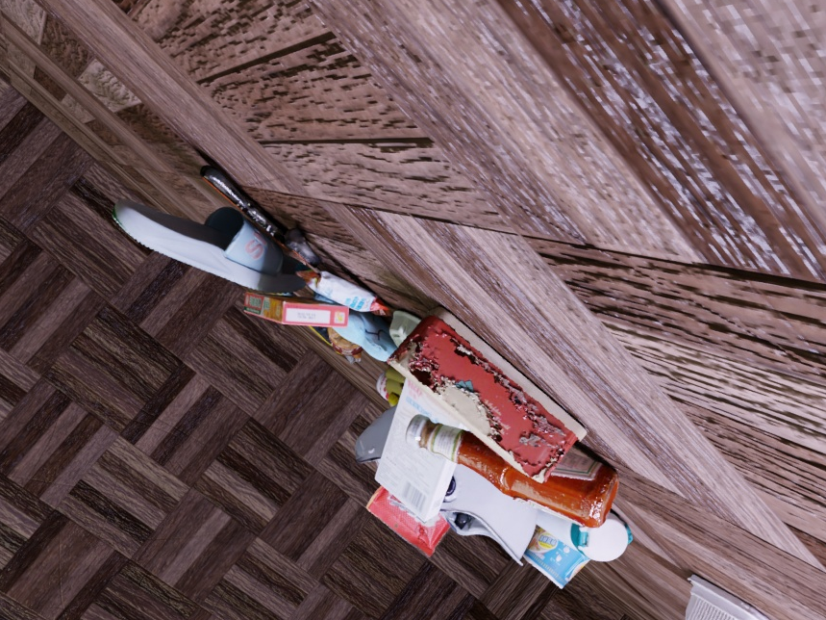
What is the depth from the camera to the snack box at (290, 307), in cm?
102.2
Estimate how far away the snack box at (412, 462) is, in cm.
98.5
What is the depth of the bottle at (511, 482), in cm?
85.0
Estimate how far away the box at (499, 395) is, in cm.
77.2
